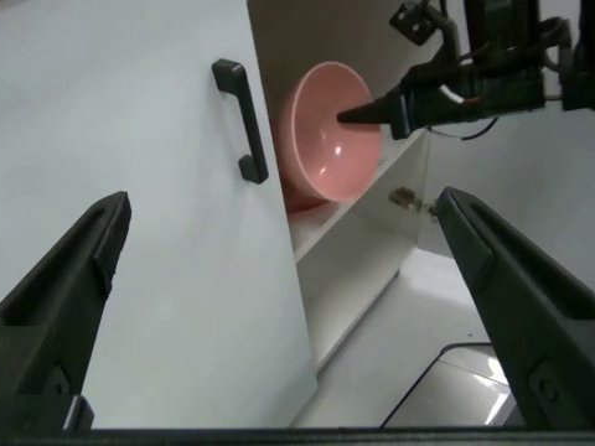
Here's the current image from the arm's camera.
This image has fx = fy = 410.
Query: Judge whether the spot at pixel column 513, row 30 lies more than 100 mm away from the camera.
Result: yes
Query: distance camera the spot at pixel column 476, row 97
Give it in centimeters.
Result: 39.5 cm
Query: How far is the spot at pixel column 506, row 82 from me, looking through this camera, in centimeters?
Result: 38.1 cm
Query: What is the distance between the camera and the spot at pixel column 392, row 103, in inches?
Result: 16.7 in
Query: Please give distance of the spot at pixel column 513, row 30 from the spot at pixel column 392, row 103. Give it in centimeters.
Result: 11.4 cm
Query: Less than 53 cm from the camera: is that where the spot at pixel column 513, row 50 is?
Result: yes
